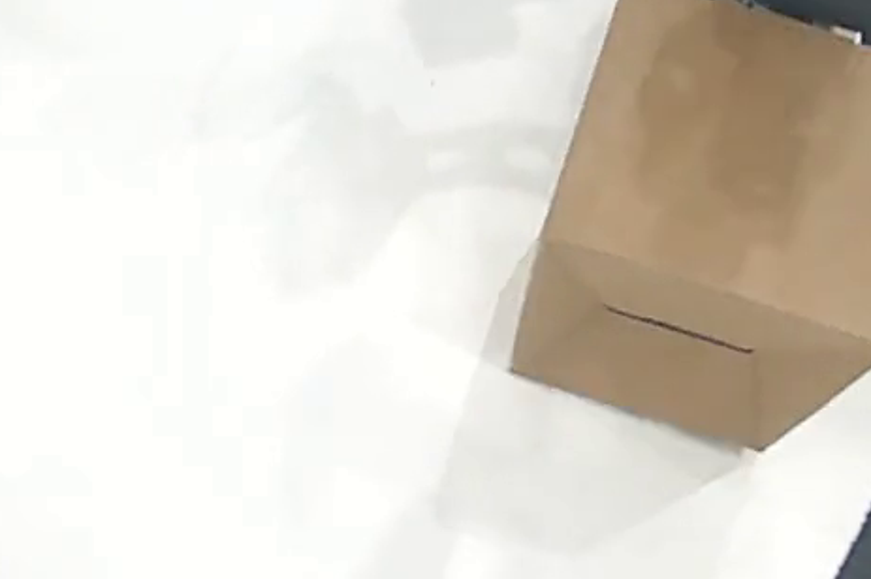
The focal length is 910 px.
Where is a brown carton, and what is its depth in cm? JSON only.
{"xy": [721, 264], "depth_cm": 20.5}
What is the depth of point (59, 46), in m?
0.297
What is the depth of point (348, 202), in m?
0.289
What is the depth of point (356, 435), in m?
0.261
